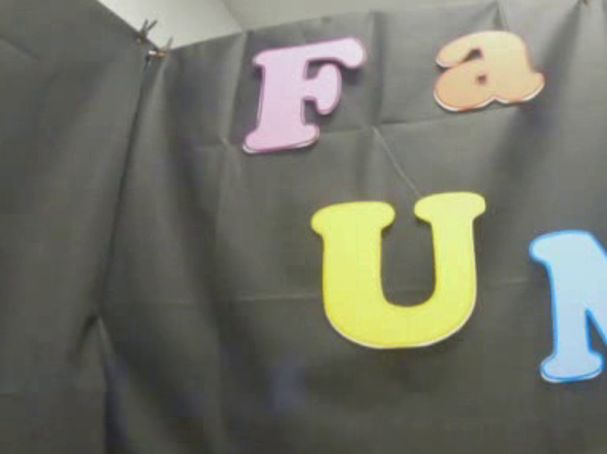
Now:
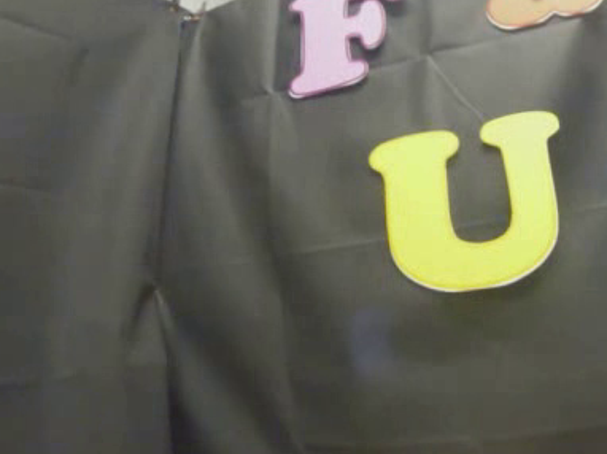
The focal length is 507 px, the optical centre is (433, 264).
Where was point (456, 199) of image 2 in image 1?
[387, 265]
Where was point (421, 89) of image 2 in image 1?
[365, 159]
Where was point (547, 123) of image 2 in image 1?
[475, 204]
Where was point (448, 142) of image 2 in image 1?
[385, 213]
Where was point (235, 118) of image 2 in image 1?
[189, 163]
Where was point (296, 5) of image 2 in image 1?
[259, 59]
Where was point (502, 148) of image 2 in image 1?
[433, 223]
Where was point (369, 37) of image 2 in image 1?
[323, 102]
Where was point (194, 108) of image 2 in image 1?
[153, 149]
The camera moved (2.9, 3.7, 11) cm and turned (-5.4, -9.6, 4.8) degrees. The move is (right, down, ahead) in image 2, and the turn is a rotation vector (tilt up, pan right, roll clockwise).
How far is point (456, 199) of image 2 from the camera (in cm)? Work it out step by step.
Match in image 1: (387, 265)
Lens distortion: too large to triangulate
Depth by eye ≈ 89.3 cm
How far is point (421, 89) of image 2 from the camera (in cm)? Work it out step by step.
Match in image 1: (365, 159)
Lens distortion: too large to triangulate
Depth by eye ≈ 94.3 cm
